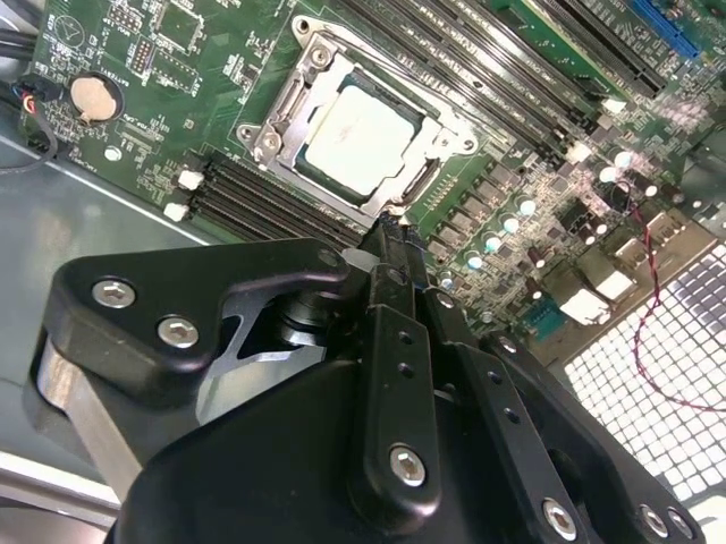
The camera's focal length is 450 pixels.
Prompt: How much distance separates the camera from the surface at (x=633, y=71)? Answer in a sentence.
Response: The surface at (x=633, y=71) is at a depth of 195 mm.

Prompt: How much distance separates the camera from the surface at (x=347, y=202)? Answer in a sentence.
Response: The surface at (x=347, y=202) is at a depth of 234 mm.

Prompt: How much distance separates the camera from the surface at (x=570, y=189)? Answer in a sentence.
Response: The surface at (x=570, y=189) is at a depth of 233 mm.

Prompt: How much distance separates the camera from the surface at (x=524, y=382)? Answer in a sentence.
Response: The surface at (x=524, y=382) is at a depth of 105 mm.

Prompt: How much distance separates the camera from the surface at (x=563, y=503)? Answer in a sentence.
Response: The surface at (x=563, y=503) is at a depth of 67 mm.

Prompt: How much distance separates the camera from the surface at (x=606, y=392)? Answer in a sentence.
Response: The surface at (x=606, y=392) is at a depth of 224 mm.

